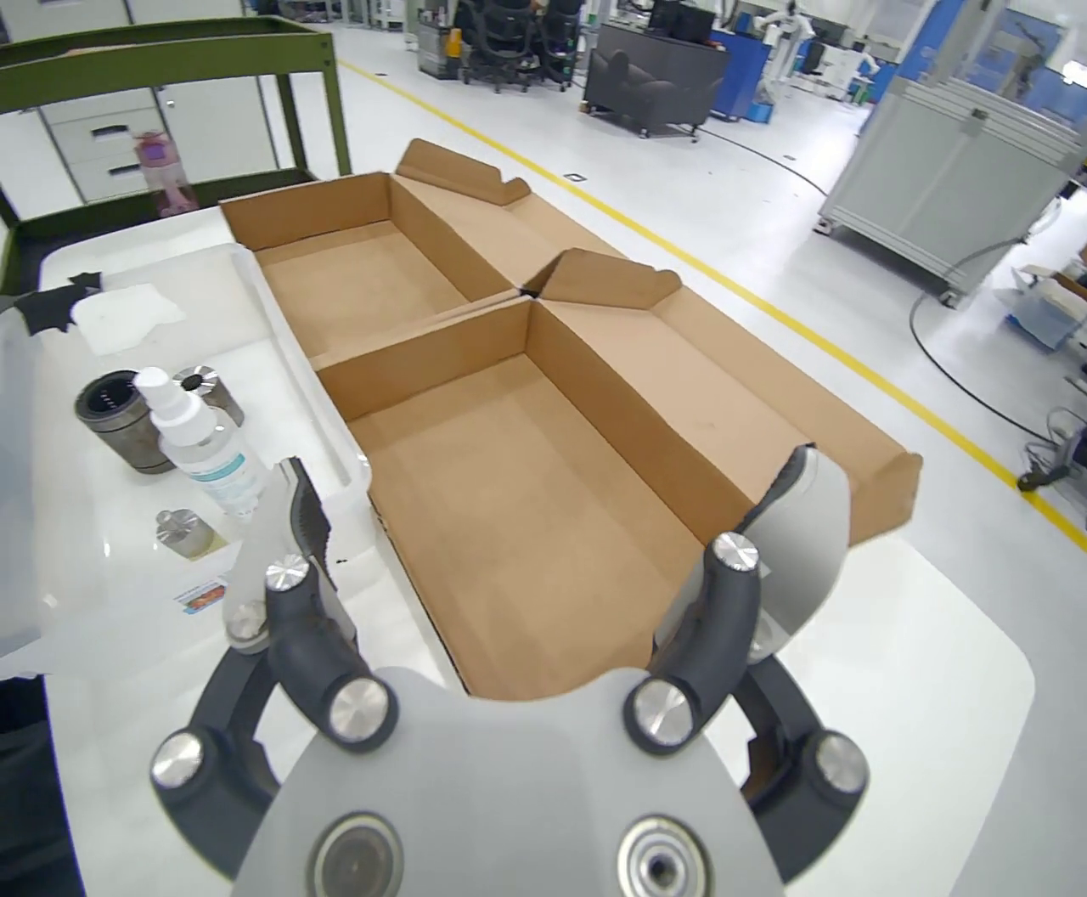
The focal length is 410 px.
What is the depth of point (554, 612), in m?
0.292
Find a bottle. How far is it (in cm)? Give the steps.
Pixel: (201, 440)
Edges: (176, 464), (224, 411)
Size in the image = √((224 − 176)² + (464 − 411)²) = 72 px
Physical size ≈ 4.1 cm
Depth = focal length × physical size ÷ size in the image = 410 × 4.1 ÷ 72 = 23.3 cm
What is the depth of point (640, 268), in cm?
48.2
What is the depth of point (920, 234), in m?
1.999
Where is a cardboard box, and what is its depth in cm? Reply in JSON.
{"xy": [560, 453], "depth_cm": 37.8}
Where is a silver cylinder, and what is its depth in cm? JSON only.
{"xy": [198, 378], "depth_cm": 32.9}
